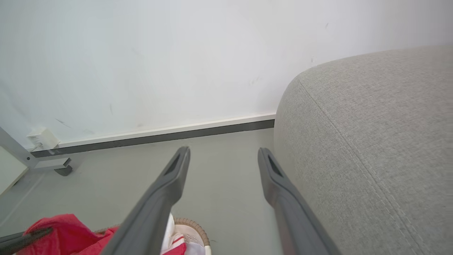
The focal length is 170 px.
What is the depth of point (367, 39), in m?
0.506
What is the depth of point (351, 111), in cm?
21.4
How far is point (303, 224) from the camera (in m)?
0.062
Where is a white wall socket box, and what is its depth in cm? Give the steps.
Position in the image: (41, 136)
Edge pixels: (36, 146), (50, 131)
Span in pixels = sqrt((50 - 36)^2 + (146 - 131)^2) = 21 px
Real span: about 9.4 cm
Depth = focal length * real span / span in pixels = 170 * 9.4 / 21 = 76.1 cm
